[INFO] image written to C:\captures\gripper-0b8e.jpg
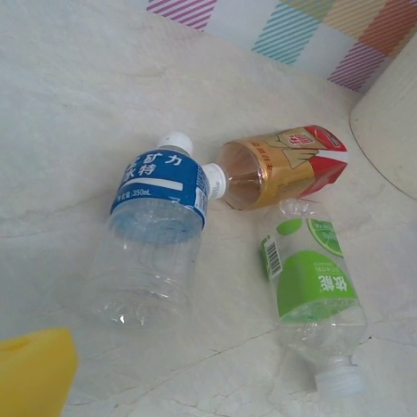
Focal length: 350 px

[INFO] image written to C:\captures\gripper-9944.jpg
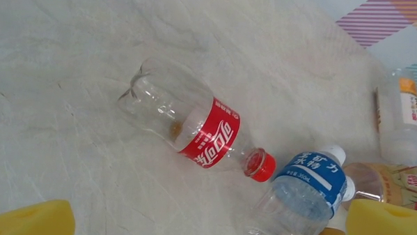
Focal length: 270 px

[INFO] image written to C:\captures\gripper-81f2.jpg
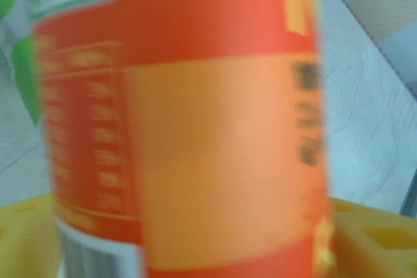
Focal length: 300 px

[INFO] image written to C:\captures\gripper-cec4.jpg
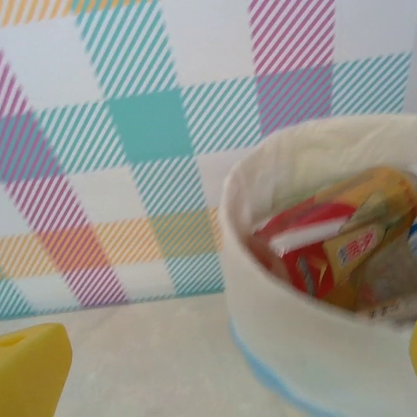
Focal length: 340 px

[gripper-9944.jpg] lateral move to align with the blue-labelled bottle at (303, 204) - 4 inches right
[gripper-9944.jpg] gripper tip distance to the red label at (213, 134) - 5 inches
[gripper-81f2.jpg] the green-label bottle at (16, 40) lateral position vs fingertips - 4 inches left
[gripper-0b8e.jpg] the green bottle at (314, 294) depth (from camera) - 10 inches
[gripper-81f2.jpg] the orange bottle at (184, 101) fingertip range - 2 inches
